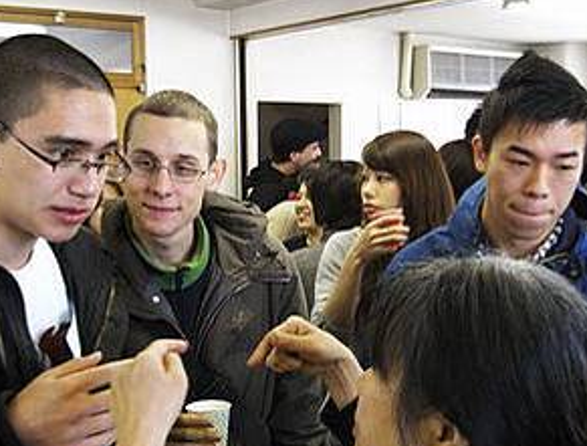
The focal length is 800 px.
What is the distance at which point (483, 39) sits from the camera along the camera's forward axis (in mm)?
8210

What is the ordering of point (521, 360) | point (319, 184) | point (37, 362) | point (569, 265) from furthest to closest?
point (319, 184) > point (569, 265) > point (37, 362) > point (521, 360)

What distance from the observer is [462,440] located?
0.90 metres

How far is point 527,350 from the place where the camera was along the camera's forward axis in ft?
2.92

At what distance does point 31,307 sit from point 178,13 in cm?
485

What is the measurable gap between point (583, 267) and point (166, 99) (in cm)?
89

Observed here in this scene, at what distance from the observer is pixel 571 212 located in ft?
5.13

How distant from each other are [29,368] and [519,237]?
919 millimetres

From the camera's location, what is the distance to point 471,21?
277 inches

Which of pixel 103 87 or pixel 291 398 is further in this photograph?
pixel 291 398

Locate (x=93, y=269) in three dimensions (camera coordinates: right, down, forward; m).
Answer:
(-0.35, 0.08, 1.39)

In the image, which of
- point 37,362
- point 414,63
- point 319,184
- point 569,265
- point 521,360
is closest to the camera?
point 521,360

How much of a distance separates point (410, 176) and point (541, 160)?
0.77 m

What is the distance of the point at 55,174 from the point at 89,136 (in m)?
0.08

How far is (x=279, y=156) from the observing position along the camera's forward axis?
459 cm

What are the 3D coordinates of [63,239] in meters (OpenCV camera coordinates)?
(-0.35, 0.03, 1.22)

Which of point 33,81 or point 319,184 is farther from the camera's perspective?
point 319,184

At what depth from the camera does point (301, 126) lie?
453cm

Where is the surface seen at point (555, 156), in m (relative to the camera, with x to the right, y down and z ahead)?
(0.49, -0.12, 1.49)

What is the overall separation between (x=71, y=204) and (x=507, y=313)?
65 centimetres

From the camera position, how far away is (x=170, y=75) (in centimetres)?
582

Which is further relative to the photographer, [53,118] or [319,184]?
[319,184]

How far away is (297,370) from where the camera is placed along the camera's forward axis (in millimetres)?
1473
